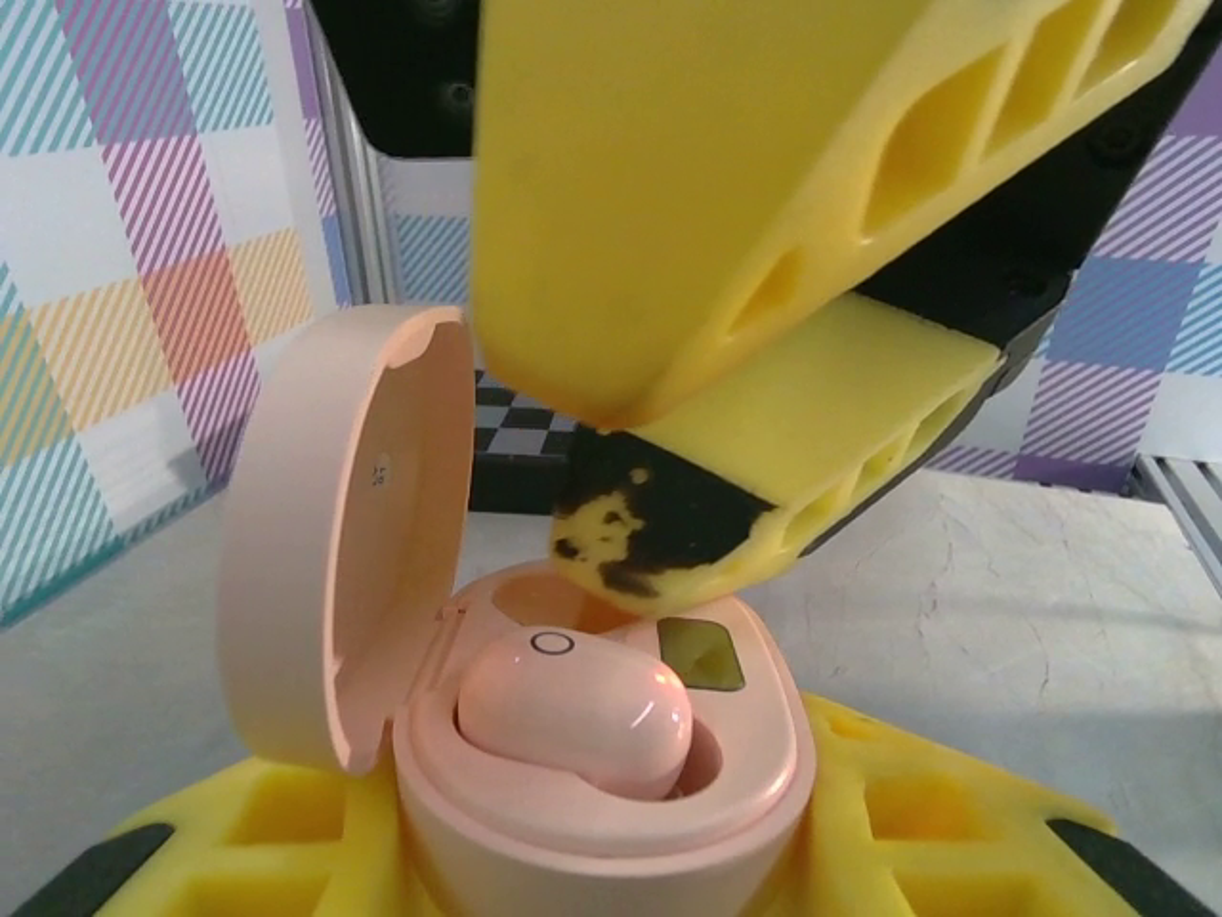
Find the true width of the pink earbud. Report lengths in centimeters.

1.2 cm.

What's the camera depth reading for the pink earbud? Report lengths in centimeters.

6.2 cm.

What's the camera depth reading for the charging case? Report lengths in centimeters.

7.7 cm.

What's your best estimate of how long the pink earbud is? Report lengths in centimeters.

2.0 cm.

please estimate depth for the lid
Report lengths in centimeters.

5.3 cm.

